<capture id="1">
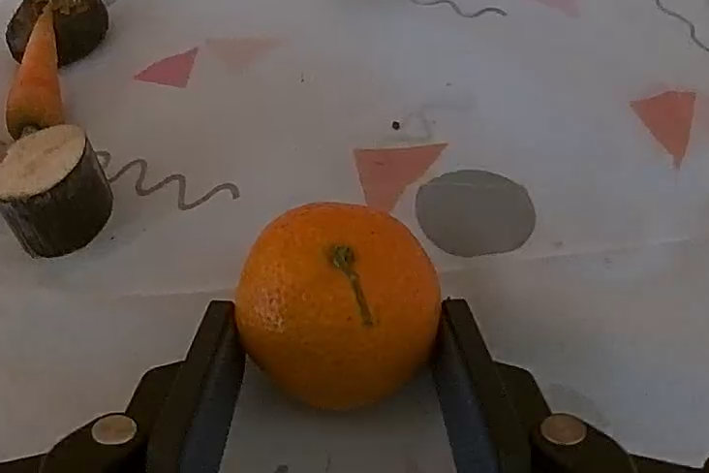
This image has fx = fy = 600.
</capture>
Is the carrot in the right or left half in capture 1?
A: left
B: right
A
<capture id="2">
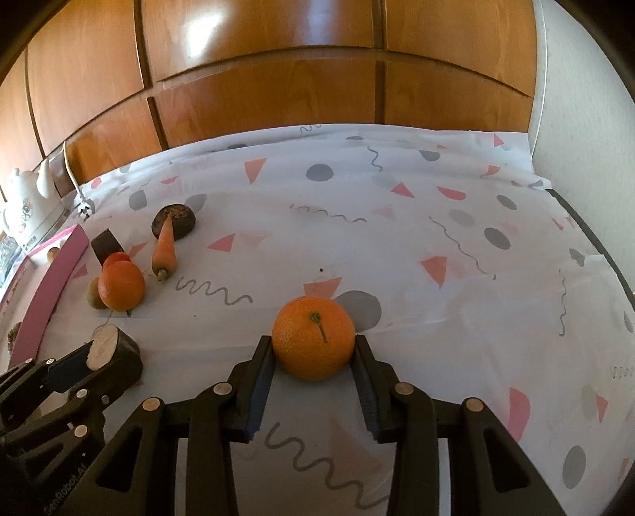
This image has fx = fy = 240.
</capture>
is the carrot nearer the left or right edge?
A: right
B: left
B
